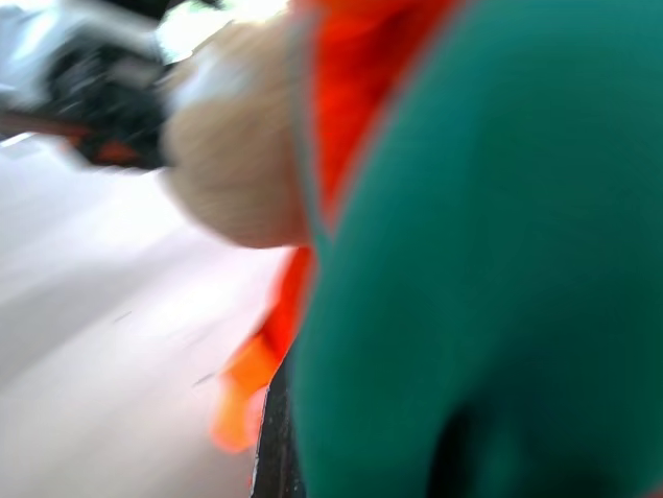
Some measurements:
- The surface at (172, 329) vs the surface at (288, 455), which is nearer the lens?
= surface at (288, 455)
- Looking at this photo, what's the depth of the surface at (565, 22)? Report lengths in centimetres. Leave out the unit.
= 5.1
- what is distance of the surface at (289, 448) to the camera
Report lengths in centimetres. Leave out the unit.
= 6.6
- Please estimate how far the surface at (284, 441) lies from the surface at (662, 104). Report lengths in centimetres. Leave out the unit.
= 7.1
